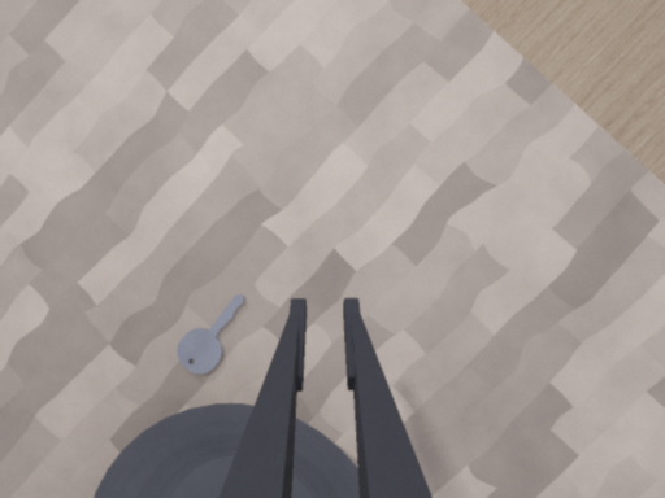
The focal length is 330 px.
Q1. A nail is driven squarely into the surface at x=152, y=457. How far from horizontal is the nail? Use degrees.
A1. 68°

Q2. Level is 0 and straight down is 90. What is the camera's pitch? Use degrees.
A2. 87°

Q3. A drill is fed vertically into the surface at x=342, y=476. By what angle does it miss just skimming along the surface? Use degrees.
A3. 68°

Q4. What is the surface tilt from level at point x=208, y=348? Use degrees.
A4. 0°

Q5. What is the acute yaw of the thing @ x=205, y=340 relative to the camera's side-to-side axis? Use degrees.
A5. 52°

